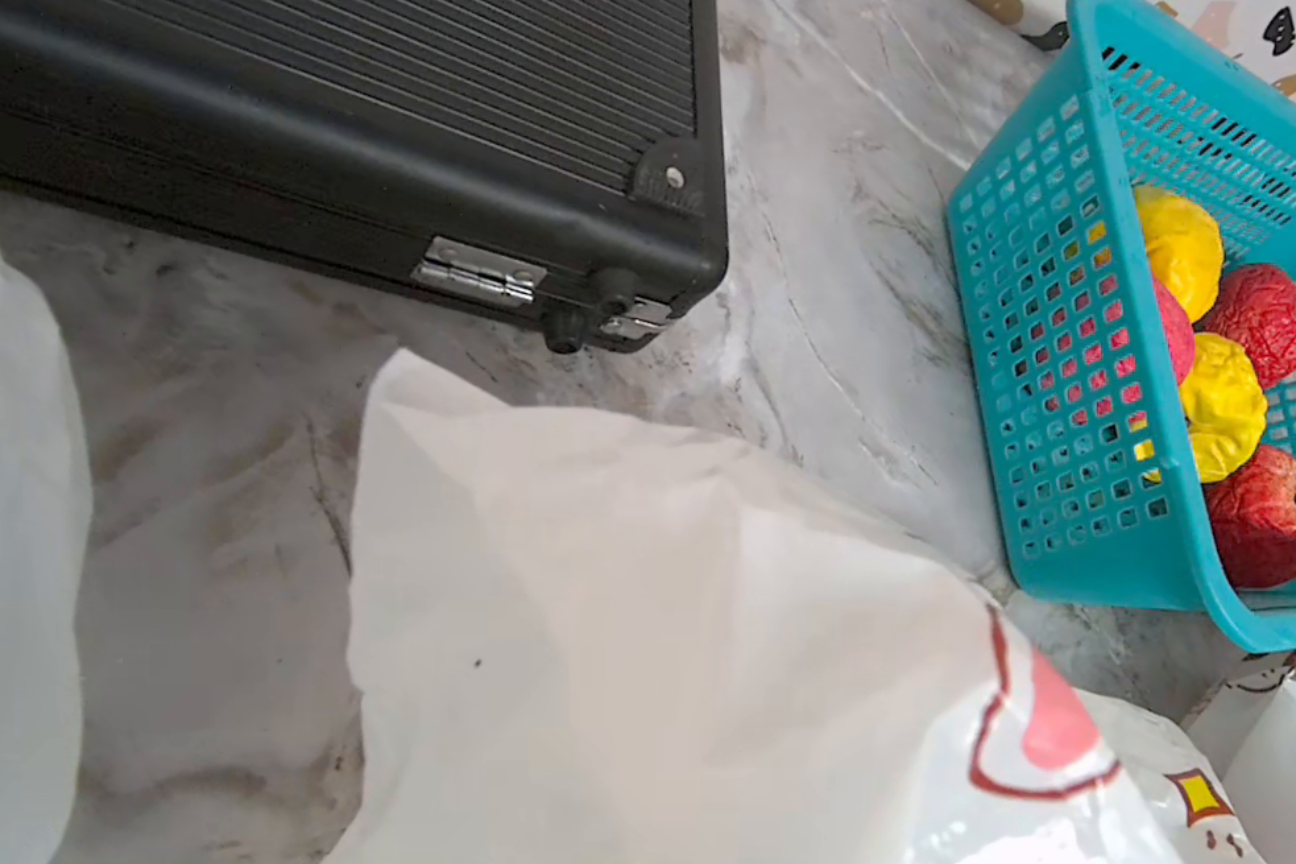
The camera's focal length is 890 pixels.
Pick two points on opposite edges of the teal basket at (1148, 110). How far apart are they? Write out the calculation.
Actual size ≈ 25.8 cm
Edges: (1155, 8), (1271, 650)
Size in pixels = sqrt((1271 - 1155)^2 + (650 - 8)^2) = 652 px
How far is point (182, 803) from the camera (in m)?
0.204
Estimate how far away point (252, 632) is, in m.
0.220
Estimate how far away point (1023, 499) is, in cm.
38.8
